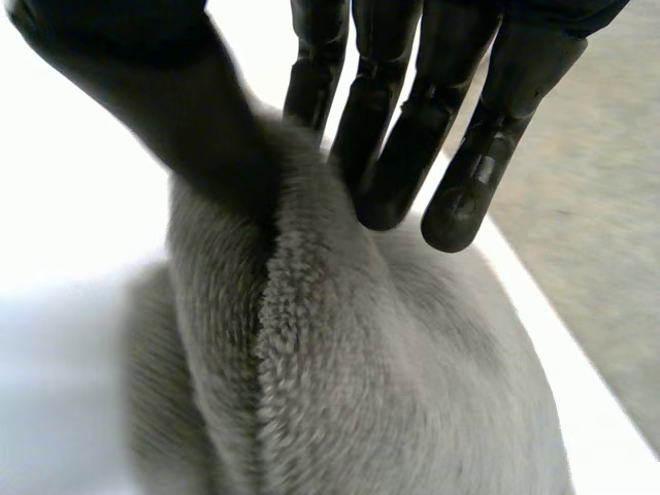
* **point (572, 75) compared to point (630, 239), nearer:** point (630, 239)
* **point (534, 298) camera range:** 60.9 cm
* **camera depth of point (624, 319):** 56.0 cm
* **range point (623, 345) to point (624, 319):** 3.7 cm
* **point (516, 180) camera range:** 71.7 cm
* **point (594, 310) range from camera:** 58.8 cm
